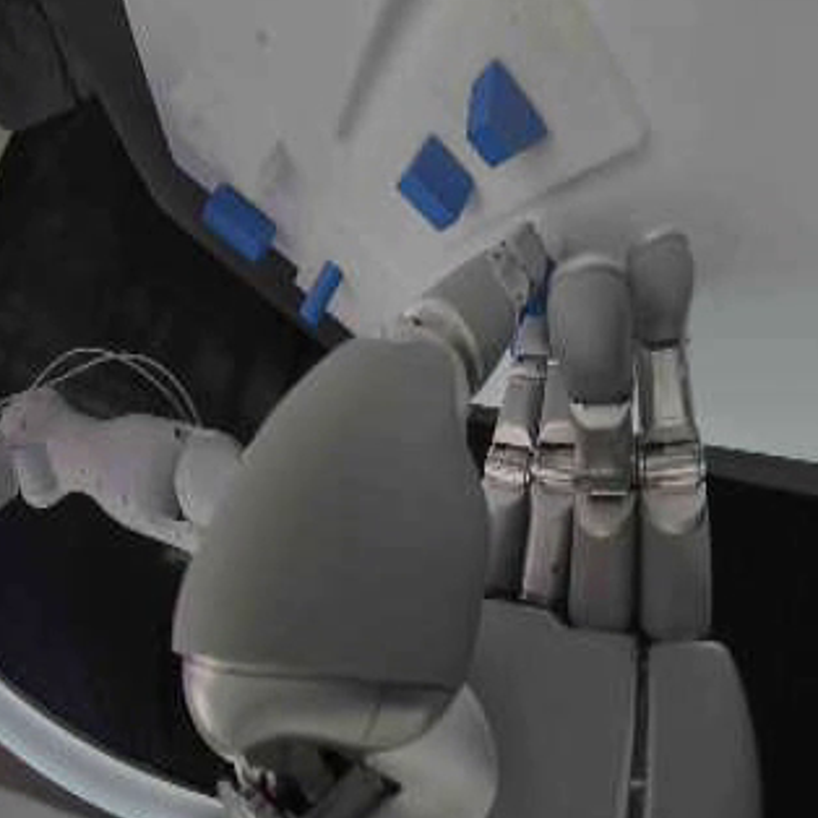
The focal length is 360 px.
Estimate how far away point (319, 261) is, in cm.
25.7
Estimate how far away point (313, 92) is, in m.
0.11
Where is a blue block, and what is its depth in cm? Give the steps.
Location: (506, 123)
Endpoints: (474, 83), (519, 150)
Apparent size = √((519 - 474)² + (150 - 83)²) = 81 px
Real size ≈ 1.8 cm
Depth = focal length · real size / apparent size = 360 · 1.8 / 81 = 8.0 cm
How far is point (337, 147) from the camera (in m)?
0.14
